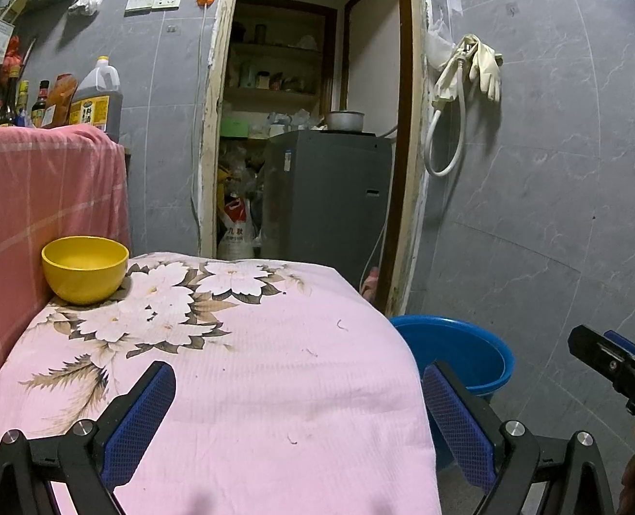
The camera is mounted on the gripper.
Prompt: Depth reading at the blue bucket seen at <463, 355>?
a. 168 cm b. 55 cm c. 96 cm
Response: b

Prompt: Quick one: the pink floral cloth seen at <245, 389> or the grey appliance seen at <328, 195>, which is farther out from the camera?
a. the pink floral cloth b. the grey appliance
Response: b

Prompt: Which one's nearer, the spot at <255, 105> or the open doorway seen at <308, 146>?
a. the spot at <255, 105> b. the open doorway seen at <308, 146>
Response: b

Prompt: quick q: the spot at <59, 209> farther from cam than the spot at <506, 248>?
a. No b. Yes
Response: a

